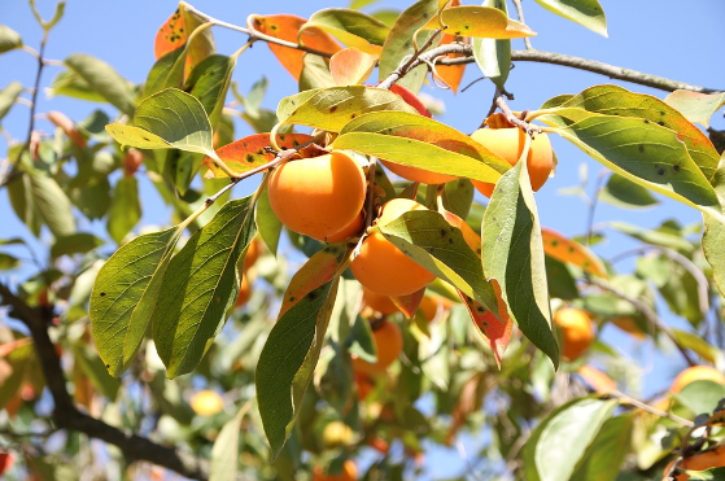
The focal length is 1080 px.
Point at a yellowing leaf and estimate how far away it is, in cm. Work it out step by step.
Location: (480, 23)
Endpoints: (431, 18), (534, 33)
Size in the image = √((534 - 431)² + (33 - 18)²) = 104 px
Actual size ≈ 7.2 cm
Depth = focal length × actual size / size in the image = 1080 × 7.2 / 104 = 74.8 cm
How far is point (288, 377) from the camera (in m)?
0.743
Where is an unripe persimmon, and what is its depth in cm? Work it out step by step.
Location: (318, 193)
Endpoints: (270, 204), (365, 184)
Size in the image = √((365 - 270)² + (204 - 184)²) = 97 px
Actual size ≈ 6.3 cm
Depth = focal length × actual size / size in the image = 1080 × 6.3 / 97 = 70.1 cm
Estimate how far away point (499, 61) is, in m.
0.801
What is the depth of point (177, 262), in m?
0.746
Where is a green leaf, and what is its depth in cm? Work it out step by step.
Location: (518, 258)
Endpoints: (502, 178), (554, 364)
Size in the image = √((554 - 502)² + (364 - 178)²) = 193 px
Actual size ≈ 12.1 cm
Depth = focal length × actual size / size in the image = 1080 × 12.1 / 193 = 67.7 cm
